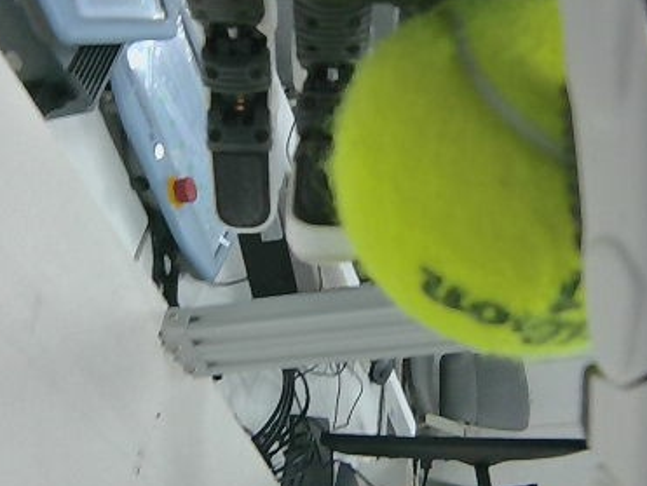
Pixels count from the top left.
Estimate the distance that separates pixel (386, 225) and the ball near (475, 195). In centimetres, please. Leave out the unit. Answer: 1.6
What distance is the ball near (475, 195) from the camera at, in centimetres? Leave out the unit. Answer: 10.0
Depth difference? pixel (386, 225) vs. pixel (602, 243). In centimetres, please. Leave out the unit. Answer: 3.0
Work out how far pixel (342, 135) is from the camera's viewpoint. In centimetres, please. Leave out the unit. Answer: 11.5
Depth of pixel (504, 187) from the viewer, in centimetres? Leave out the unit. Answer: 9.8
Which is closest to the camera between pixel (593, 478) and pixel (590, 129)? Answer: pixel (590, 129)
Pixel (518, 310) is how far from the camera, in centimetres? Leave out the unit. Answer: 10.6
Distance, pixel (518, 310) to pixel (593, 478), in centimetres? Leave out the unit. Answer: 2.2
